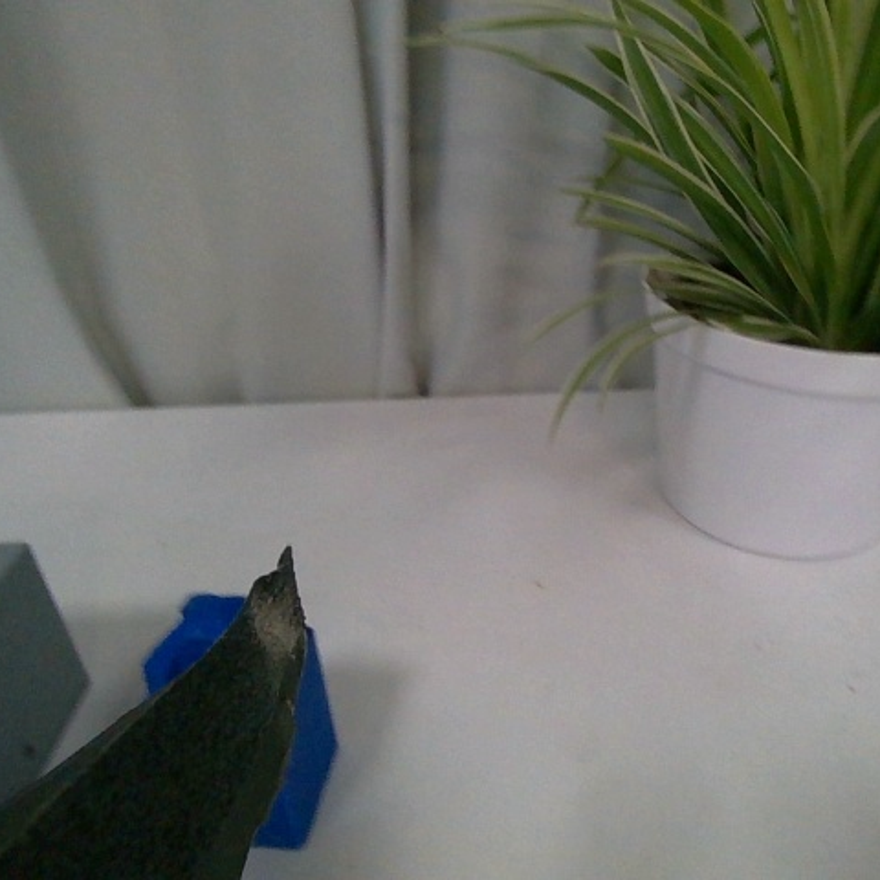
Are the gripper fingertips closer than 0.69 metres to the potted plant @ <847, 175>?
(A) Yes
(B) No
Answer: (A)
